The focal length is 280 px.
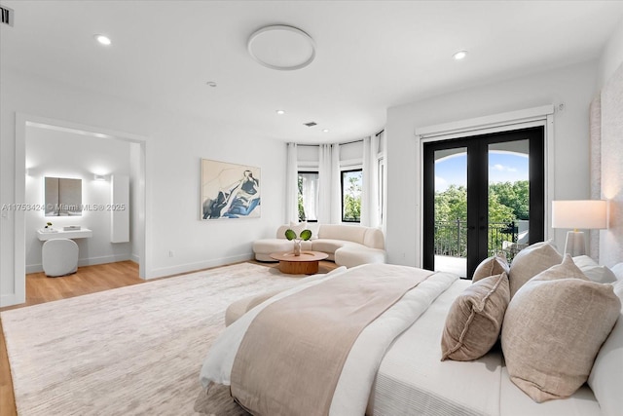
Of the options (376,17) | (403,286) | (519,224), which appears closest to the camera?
(403,286)

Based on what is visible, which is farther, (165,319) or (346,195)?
(346,195)

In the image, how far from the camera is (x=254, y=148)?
6.31m

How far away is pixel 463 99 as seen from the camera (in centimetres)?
387

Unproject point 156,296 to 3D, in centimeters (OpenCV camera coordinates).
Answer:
(-205, 117, 368)

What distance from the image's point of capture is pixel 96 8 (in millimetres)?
2301

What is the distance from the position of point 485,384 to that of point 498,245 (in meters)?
3.26

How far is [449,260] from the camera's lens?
4113 mm

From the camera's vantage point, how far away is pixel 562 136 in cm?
324

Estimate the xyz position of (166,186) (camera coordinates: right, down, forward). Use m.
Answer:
(-2.51, -0.37, 4.85)

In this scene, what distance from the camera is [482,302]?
1181mm

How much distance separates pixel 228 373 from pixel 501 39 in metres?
3.60

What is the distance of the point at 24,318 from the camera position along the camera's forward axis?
2.96m

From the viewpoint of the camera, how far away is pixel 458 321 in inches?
46.8

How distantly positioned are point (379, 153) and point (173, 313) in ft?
16.0

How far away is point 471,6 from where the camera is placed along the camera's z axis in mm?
2258

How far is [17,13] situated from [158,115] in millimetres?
2339

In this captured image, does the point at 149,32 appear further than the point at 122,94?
No

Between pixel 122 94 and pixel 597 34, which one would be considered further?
pixel 122 94

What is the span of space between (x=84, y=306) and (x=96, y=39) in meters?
2.94

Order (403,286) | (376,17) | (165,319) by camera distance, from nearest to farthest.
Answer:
(403,286), (376,17), (165,319)

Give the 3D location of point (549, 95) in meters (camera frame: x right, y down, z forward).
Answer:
(2.83, -1.33, 3.31)

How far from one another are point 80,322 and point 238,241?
3.32 meters
